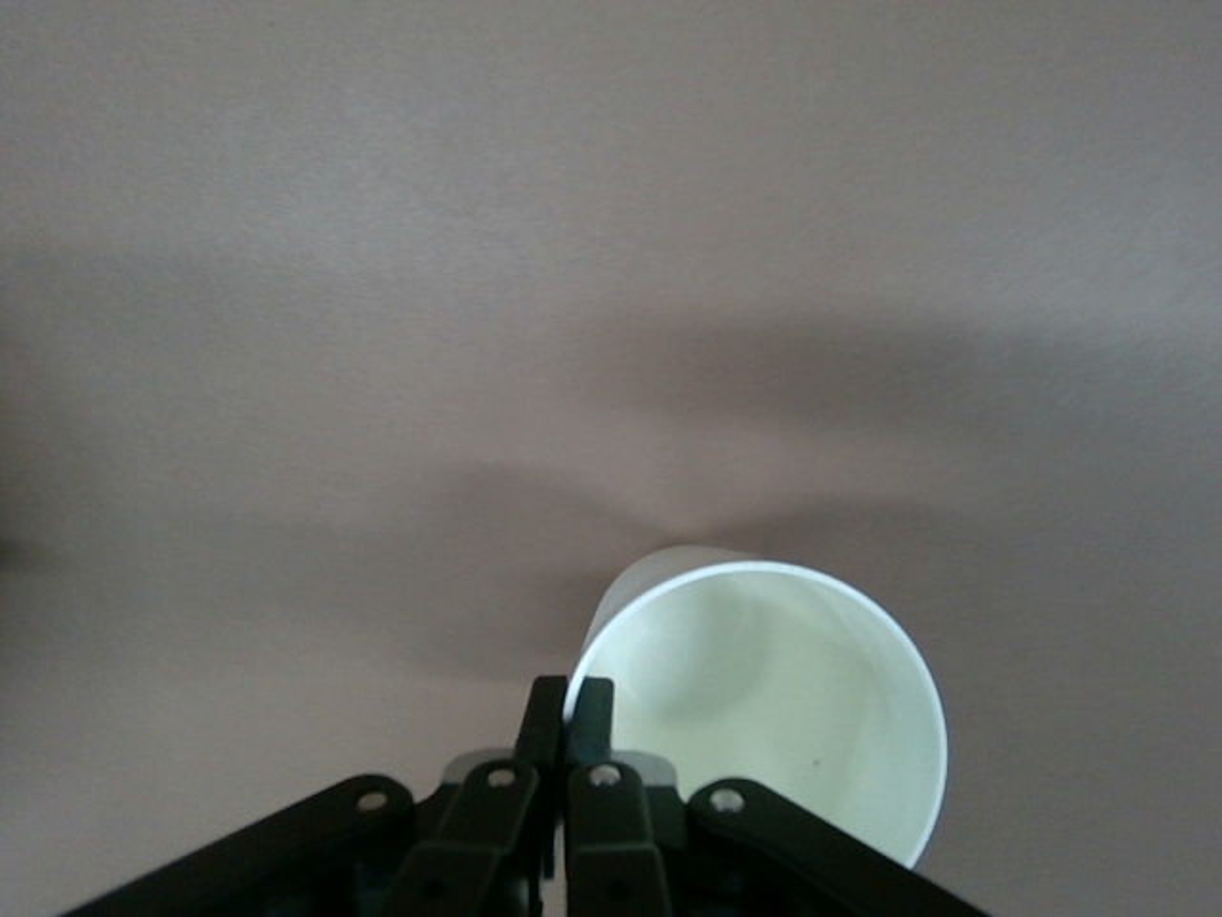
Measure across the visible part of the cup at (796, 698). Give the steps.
Real span ~ 7.5 cm
Opposite edges: (589, 635), (947, 744)
Apparent span = sqrt((947 - 589)**2 + (744 - 635)**2) = 374 px
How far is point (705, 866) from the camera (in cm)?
10.7
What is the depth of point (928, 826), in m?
0.144
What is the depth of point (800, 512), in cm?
23.8
